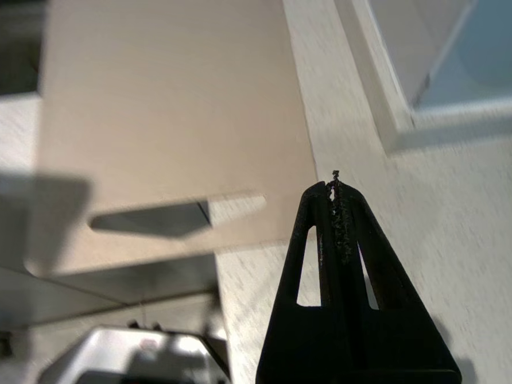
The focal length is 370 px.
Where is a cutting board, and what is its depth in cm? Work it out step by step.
Pixel: (173, 128)
Endpoints: (39, 138), (308, 138)
Apparent size = 308 - 39 = 269 px
Actual size ~ 23.4 cm
Distance from the camera = focal length * actual size / apparent size = 370 * 23.4 / 269 = 32.2 cm
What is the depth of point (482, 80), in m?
0.29
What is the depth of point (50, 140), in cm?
31.9
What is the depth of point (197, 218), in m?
0.31
